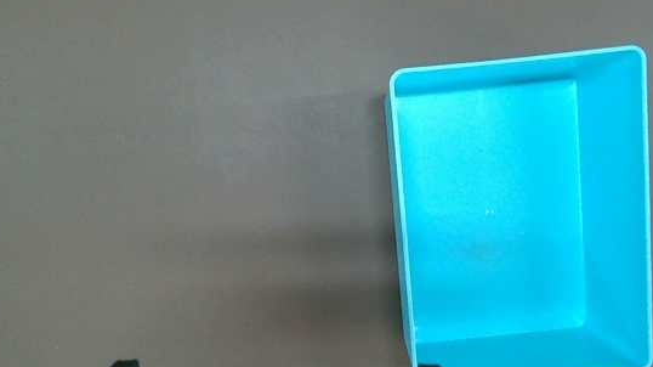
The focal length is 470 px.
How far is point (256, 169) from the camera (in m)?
0.546
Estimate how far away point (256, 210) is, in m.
0.551
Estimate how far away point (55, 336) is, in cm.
56.7
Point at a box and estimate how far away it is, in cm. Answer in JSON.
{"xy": [520, 154], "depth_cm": 54.1}
